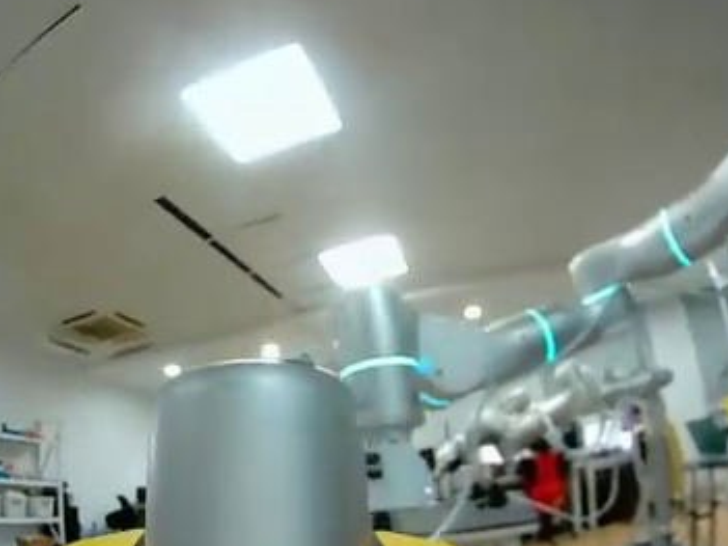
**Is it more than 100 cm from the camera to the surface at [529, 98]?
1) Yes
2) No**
1) Yes

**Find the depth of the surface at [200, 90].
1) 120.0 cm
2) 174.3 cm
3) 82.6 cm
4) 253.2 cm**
2) 174.3 cm

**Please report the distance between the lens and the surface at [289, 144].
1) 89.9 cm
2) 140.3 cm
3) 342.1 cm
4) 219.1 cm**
4) 219.1 cm

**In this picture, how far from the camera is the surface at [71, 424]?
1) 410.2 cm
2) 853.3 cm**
1) 410.2 cm

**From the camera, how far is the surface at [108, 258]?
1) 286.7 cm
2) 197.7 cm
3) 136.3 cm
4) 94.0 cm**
1) 286.7 cm

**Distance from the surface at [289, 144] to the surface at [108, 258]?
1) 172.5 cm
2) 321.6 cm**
1) 172.5 cm

